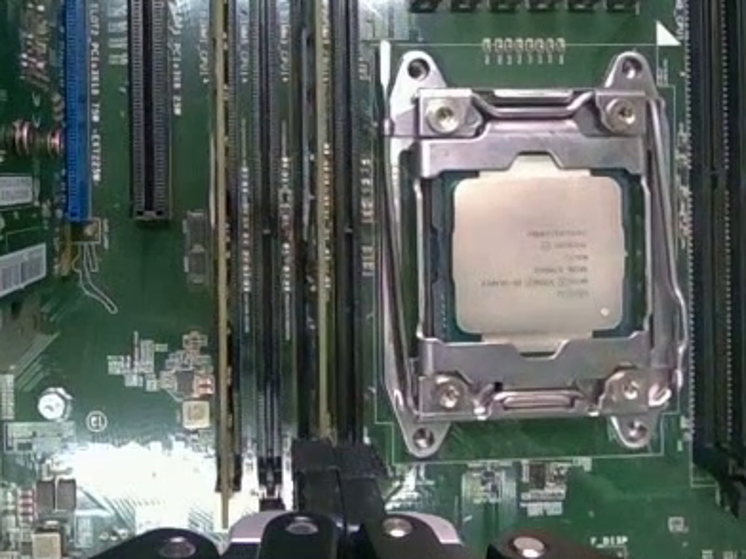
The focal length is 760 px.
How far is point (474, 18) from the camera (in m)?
0.194
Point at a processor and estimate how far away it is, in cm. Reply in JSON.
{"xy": [535, 259], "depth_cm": 18.7}
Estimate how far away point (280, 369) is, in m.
0.188
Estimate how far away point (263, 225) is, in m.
0.189
